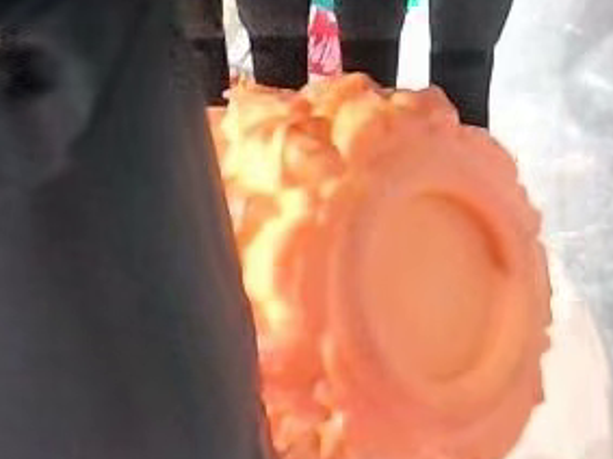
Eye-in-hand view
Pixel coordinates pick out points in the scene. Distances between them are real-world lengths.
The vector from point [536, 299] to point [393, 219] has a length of 4 centimetres.
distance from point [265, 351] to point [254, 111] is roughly 4 centimetres
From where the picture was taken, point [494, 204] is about 12 centimetres away.
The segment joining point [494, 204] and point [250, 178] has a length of 4 centimetres.
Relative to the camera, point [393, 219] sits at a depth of 11 centimetres.
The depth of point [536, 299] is 12 centimetres.
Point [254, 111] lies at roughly 12 centimetres from the camera.
